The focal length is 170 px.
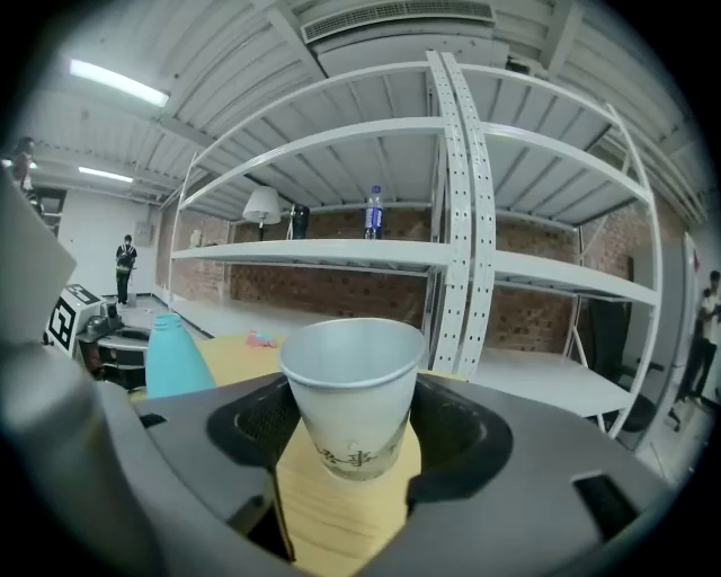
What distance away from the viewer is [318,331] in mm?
98

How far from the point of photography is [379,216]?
553mm

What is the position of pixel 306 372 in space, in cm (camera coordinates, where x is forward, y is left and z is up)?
(8.9, 2.8, -4.7)

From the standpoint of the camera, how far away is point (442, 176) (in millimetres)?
646

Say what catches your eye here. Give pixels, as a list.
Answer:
- paper cup [350, 382]

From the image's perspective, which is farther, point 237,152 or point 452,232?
point 237,152

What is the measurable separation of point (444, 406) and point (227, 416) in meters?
0.09

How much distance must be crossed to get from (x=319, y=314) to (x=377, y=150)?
3.378 feet

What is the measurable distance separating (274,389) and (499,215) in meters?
1.29

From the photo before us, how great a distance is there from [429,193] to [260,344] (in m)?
1.03

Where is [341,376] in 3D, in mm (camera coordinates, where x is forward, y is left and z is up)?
(99, 9, -55)

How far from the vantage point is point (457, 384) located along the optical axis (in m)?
0.07

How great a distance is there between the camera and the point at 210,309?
103.6 cm

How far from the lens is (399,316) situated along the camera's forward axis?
106.7 cm

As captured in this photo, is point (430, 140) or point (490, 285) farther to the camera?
point (430, 140)

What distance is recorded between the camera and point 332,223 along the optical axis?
1206 mm

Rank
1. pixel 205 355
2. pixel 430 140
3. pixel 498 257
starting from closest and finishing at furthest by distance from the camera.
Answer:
1. pixel 205 355
2. pixel 498 257
3. pixel 430 140

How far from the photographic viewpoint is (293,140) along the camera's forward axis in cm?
91.3
